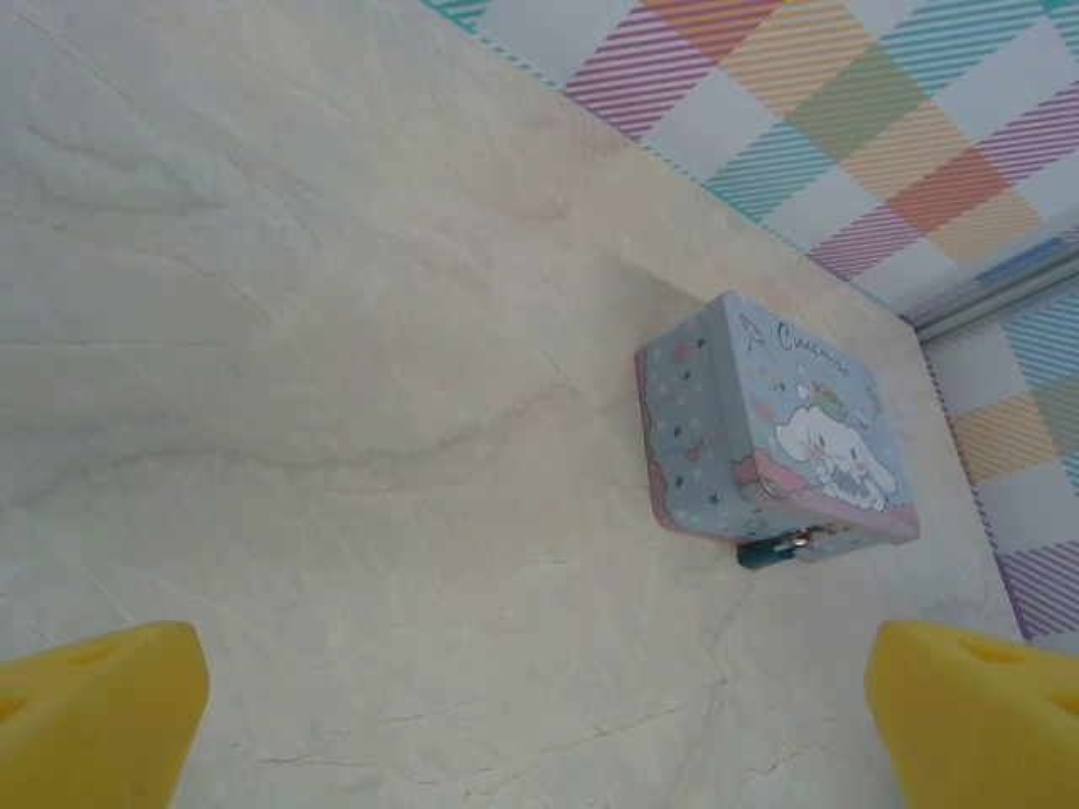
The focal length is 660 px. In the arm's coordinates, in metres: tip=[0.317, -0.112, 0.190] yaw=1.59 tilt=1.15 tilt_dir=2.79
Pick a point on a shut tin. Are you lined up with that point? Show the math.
Shut tin: at (779, 425)
Where the gripper would land, going straight down: (197, 749)
Offset right in the picture ≈ 0.240 m
Offset up in the picture ≈ 0.163 m
Picture right, in the arm's axes = (cos(yaw), sin(yaw)) = (cos(1.59), sin(1.59)) = (-0.019, 1.000)
Picture up, in the arm's axes = (-sin(yaw), cos(yaw)) = (-1.000, -0.019)
Move = offset right * picture right + offset up * picture up = 0.240 * (-0.019, 1.000) + 0.163 * (-1.000, -0.019) = (-0.168, 0.237) m
Target = tip + move = (0.317, -0.112) + (-0.168, 0.237) = (0.149, 0.125) m
Length of the move = sqrt((-0.168)^2 + 0.237^2) = 0.291 m
Lined up (within 0.02 m)? 0.291 >= 0.02, so no
